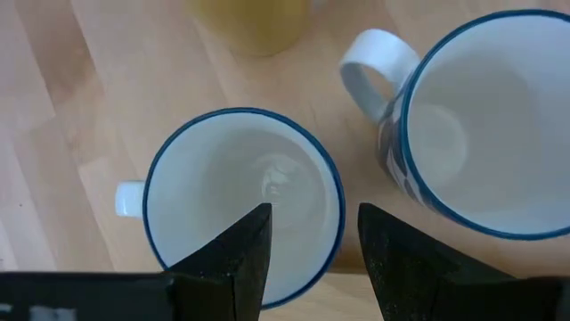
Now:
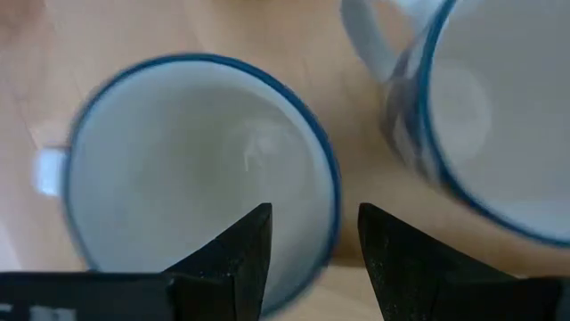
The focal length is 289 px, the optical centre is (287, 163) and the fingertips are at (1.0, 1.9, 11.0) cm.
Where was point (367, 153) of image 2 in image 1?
[367, 176]
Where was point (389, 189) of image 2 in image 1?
[386, 205]
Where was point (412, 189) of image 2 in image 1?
[405, 204]
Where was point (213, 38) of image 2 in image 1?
[236, 91]
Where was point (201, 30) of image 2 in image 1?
[226, 84]
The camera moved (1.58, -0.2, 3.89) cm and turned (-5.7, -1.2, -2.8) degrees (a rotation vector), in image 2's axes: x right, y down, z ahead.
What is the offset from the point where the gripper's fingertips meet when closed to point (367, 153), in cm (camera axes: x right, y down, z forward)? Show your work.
In image 1: (367, 176)
Lens distortion: small
With the camera's turn undone = (367, 176) rotated by (5.7, 1.2, 2.8) degrees = (374, 151)
Shift in x = 374 - 367 = 7 px, too small to triangulate
Estimated depth ≈ 18.6 cm
Right of the camera = (x - centre x) × depth / focal length = (367 - 287) × 18.6 / 289 = 5.1 cm
Down from the camera = (y - centre y) × depth / focal length = (153 - 163) × 18.6 / 289 = -0.6 cm
From the fingertips = (right, down, depth) - fingertips = (5.1, -0.6, 18.6) - (1.0, 1.9, 11.0) = (4.1, -2.5, 7.6) cm
Between the fingers? no
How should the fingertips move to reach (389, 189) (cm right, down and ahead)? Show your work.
In image 1: (386, 205)
Lens distortion: small
With the camera's turn undone = (386, 205) rotated by (5.7, 1.2, 2.8) degrees = (390, 181)
Shift in y = 181 - 189 = -8 px, too small to triangulate
Estimated depth ≈ 18.6 cm
Right of the camera = (x - centre x) × depth / focal length = (389 - 287) × 18.6 / 289 = 6.6 cm
Down from the camera = (y - centre y) × depth / focal length = (189 - 163) × 18.6 / 289 = 1.7 cm
From the fingertips = (right, down, depth) - fingertips = (6.6, 1.7, 18.6) - (1.0, 1.9, 11.0) = (5.6, -0.2, 7.6) cm
Between the fingers? no
